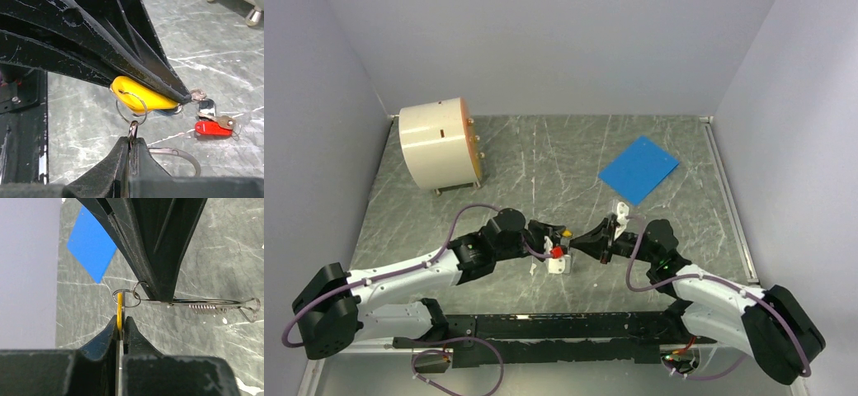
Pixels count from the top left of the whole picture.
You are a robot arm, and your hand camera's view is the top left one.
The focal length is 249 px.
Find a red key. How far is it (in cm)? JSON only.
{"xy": [212, 127], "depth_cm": 32.4}
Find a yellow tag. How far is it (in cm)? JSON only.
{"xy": [141, 93], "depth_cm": 13.5}
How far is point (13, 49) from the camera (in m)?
0.12
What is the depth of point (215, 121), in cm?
33.2
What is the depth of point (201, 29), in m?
0.48
